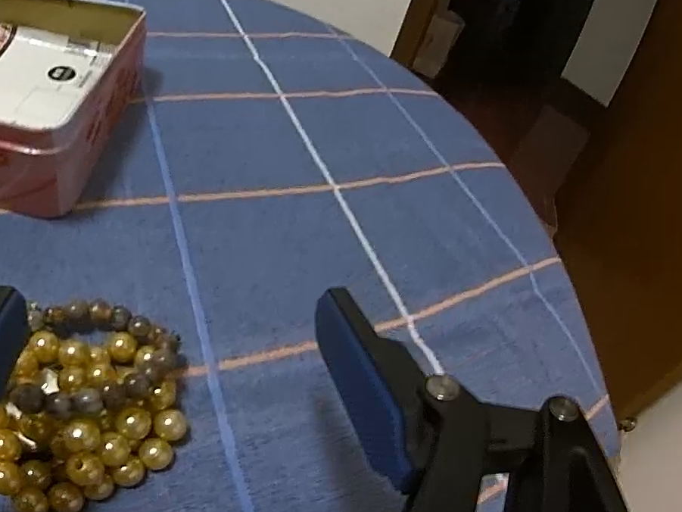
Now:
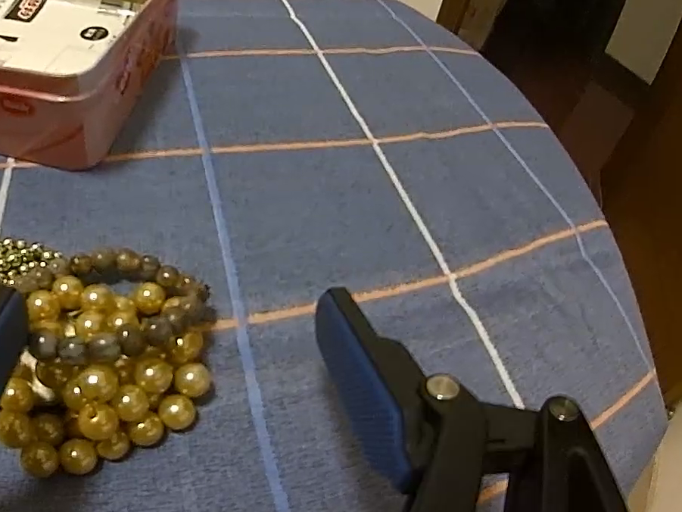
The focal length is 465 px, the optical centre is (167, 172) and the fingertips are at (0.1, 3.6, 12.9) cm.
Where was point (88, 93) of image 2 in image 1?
[62, 147]
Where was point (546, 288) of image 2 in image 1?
[500, 326]
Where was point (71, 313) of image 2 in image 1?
[49, 367]
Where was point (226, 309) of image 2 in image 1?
[197, 356]
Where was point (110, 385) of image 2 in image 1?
[93, 436]
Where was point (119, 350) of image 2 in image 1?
[102, 405]
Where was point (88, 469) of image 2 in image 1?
[76, 509]
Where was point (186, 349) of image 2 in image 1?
[163, 397]
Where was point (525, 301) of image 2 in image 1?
[479, 339]
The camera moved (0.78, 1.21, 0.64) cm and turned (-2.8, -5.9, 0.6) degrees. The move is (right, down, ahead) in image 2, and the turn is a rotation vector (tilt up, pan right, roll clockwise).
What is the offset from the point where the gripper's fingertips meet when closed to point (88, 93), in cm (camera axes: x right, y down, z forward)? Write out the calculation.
Same point in image 1: (62, 147)
Lens distortion: small
Corrected for the turn = (62, 147) rotated by (2.8, 5.9, -0.6) degrees = (111, 126)
Disparity in y = 126 − 93 = 33 px
Pixels from centre = 126 − 172 = -46 px
Depth = (focal length × move down − pixels from centre × move ahead) ÷ disparity = (465 × 1.21 − (-46) × 0.64) ÷ 33 = (562.65 − (-29.44)) ÷ 33 = 592.09 ÷ 33 = 17.9 cm
Right of the camera = (x − centre x) × depth ÷ focal length = (88 − 167) × 17.9 ÷ 465 = -3.0 cm
Down from the camera = (y − centre y) × depth ÷ focal length = (93 − 172) × 17.9 ÷ 465 = -3.0 cm
Offset = (right, down, depth) − fingertips = (-3.0, -3.0, 17.9) − (0.1, 3.6, 12.9) = (-3.1, -6.6, 5.0) cm
Would closing now pinch that exact spot? no
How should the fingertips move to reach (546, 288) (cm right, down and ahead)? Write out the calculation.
Same point in image 1: (500, 326)
Lens distortion: too large to triangulate
Depth ≈ 14.9 cm
Right of the camera ≈ 16.7 cm
Down from the camera ≈ 5.1 cm
Offset = (right, down, depth) − fingertips = (16.7, 5.1, 14.9) − (0.1, 3.6, 12.9) = (16.6, 1.5, 2.0) cm
Would closing now pinch that exact spot? no
